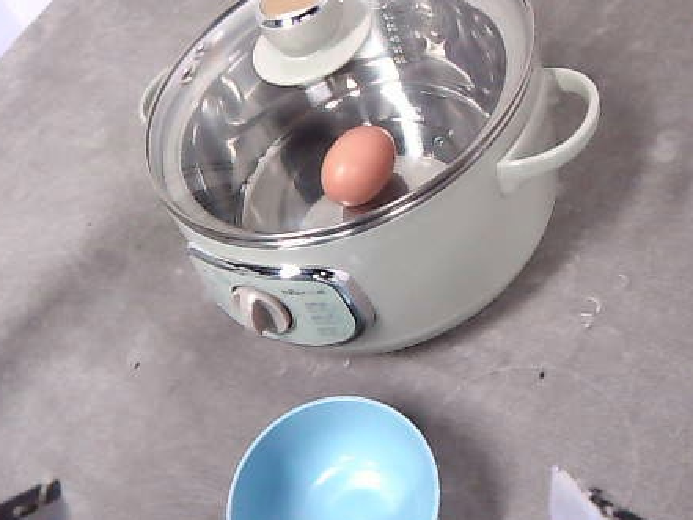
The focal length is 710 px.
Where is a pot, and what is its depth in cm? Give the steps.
Pixel: (299, 65)
Endpoints: (150, 170), (555, 170)
Size in pixels = 555 - 150 = 405 px
True size ≈ 24.1 cm
Depth = focal length * true size / size in pixels = 710 * 24.1 / 405 = 42.2 cm
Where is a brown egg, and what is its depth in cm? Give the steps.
Pixel: (359, 161)
Endpoints: (358, 126), (358, 205)
Size in pixels = 205 - 126 = 79 px
True size ≈ 5.1 cm
Depth = focal length * true size / size in pixels = 710 * 5.1 / 79 = 45.8 cm
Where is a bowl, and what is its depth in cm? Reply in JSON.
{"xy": [333, 498], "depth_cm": 42.6}
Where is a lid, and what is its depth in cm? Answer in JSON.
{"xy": [421, 65], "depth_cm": 48.9}
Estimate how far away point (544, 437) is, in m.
0.412
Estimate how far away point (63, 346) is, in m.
0.587
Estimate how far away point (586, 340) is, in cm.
43.2
